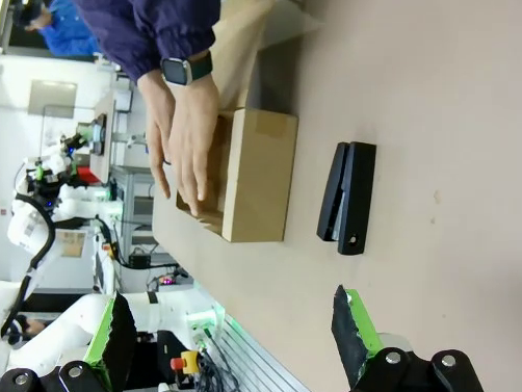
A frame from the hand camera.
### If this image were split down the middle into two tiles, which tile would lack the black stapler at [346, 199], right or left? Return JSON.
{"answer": "left"}

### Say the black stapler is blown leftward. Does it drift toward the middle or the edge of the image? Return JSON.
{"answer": "the middle"}

